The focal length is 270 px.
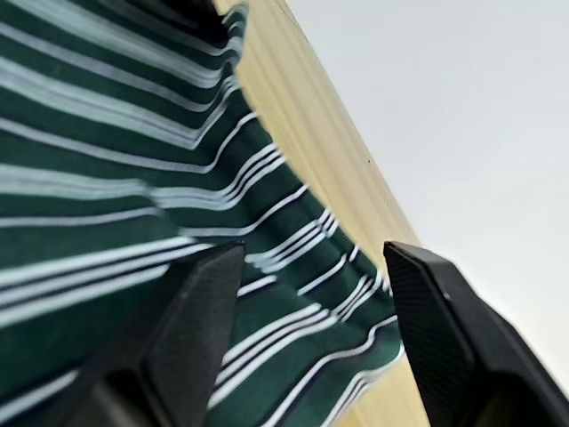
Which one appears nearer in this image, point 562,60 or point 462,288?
point 462,288

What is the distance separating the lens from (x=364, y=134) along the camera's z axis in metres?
0.553

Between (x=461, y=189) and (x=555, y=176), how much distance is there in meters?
0.126

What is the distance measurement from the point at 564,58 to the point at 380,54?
0.281 m

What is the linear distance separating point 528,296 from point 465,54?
1.370 ft

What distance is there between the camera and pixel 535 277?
0.438 metres

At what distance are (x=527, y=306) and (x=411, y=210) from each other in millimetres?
243

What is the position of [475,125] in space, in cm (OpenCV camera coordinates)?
(31.7, -17.4, 45.8)

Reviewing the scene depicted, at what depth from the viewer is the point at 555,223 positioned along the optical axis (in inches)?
16.47

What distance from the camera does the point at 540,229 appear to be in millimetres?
428

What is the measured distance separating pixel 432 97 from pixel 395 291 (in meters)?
0.519

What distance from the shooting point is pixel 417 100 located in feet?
1.630

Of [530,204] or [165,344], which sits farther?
[530,204]

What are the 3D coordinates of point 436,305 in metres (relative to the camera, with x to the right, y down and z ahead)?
(0.035, 0.018, 0.063)

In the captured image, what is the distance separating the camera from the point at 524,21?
0.406 meters

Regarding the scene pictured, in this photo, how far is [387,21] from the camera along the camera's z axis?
0.497 meters

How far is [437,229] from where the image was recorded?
50.5 centimetres

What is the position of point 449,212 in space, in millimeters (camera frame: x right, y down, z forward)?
(294, -30, 492)

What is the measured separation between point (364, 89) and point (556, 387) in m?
0.588

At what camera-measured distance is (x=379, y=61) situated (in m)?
0.518

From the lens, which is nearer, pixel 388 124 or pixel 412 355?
pixel 412 355

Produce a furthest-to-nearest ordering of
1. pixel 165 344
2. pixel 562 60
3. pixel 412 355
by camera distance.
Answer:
pixel 562 60 → pixel 412 355 → pixel 165 344

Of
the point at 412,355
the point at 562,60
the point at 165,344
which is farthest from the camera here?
the point at 562,60
